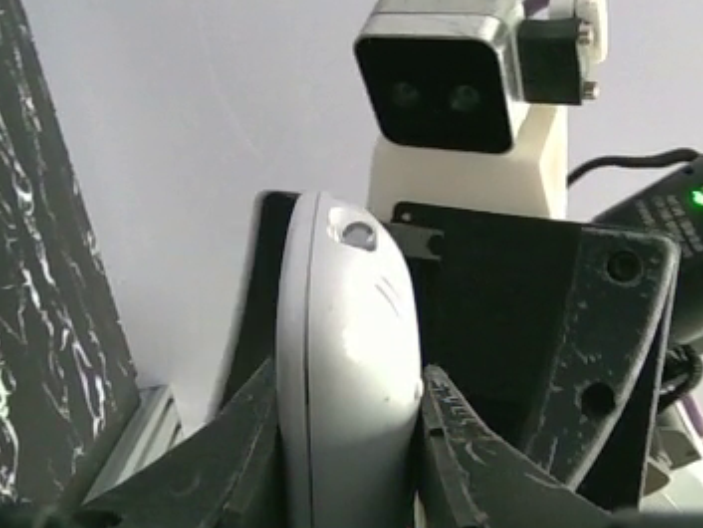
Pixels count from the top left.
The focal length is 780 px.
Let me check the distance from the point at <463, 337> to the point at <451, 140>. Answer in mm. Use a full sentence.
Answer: The actual distance between the point at <463, 337> and the point at <451, 140> is close to 59 mm.
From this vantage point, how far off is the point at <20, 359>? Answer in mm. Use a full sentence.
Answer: The range from the camera to the point at <20, 359> is 498 mm.
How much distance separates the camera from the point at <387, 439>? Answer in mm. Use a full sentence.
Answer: The z-distance from the camera to the point at <387, 439> is 107 mm.
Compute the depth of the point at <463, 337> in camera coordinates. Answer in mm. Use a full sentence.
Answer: The depth of the point at <463, 337> is 209 mm.
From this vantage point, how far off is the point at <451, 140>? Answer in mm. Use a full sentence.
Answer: Along the camera's viewing axis, the point at <451, 140> is 227 mm out.
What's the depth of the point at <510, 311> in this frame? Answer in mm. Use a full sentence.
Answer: Along the camera's viewing axis, the point at <510, 311> is 204 mm out.
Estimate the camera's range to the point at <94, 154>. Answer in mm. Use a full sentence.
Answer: From the viewpoint of this photo, the point at <94, 154> is 716 mm away.
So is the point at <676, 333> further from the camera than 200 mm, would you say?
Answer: Yes.
